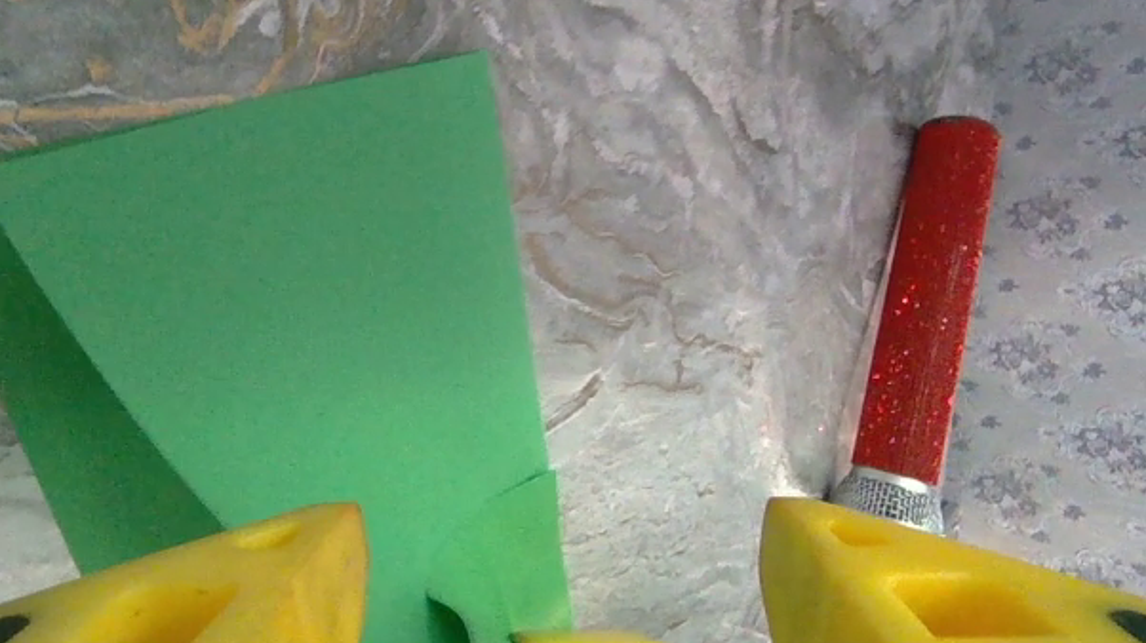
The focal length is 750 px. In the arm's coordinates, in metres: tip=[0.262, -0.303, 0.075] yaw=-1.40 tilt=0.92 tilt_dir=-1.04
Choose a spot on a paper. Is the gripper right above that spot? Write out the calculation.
Paper: at (280, 274)
Spot straight below the gripper: (289, 424)
Offset right in the image ≈ 0.000 m
Offset up in the image ≈ 0.026 m
Image right, in the arm's axes = (cos(yaw), sin(yaw)) = (cos(-1.40), sin(-1.40)) = (0.170, -0.985)
Image up, in the arm's axes = (-sin(yaw), cos(yaw)) = (0.985, 0.170)
Move = offset right · image right + offset up · image up = 0.000 · (0.170, -0.985) + 0.026 · (0.985, 0.170) = (0.026, 0.004) m
Goal = tip + move = (0.262, -0.303) + (0.026, 0.004) = (0.288, -0.299) m
Distance to move = √(0.026² + 0.004²) = 0.026 m
Lined up (within 0.02 m)? 0.026 ≥ 0.02, so no
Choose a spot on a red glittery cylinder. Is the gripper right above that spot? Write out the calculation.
Red glittery cylinder: at (948, 185)
Spot straight below the gripper: (289, 424)
Offset right in the image ≈ 0.347 m
Offset up in the image ≈ 0.026 m
Image right, in the arm's axes = (cos(yaw), sin(yaw)) = (cos(-1.40), sin(-1.40)) = (0.170, -0.985)
Image up, in the arm's axes = (-sin(yaw), cos(yaw)) = (0.985, 0.170)
Move = offset right · image right + offset up · image up = 0.347 · (0.170, -0.985) + 0.026 · (0.985, 0.170) = (0.085, -0.337) m
Goal = tip + move = (0.262, -0.303) + (0.085, -0.337) = (0.347, -0.640) m
Distance to move = √(0.085² + (-0.337)²) = 0.348 m
Lined up (within 0.02 m)? 0.348 ≥ 0.02, so no
